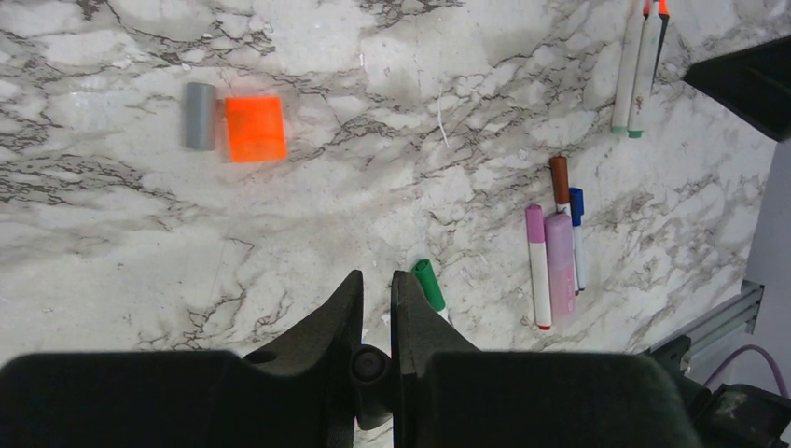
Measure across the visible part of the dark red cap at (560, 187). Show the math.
Actual span ≈ 4.2 cm
Endpoints: (557, 156), (562, 205)
Span in the image = √((562 - 557)² + (205 - 156)²) = 49 px
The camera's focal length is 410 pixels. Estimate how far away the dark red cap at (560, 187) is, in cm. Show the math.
Depth = focal length · actual span / span in the image = 410 · 4.2 / 49 = 35.1 cm
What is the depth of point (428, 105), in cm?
25.6
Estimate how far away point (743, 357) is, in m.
0.688
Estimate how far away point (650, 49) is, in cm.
33.3
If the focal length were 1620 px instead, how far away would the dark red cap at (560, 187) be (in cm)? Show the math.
Depth = focal length · actual span / span in the image = 1620 · 4.2 / 49 = 138.9 cm
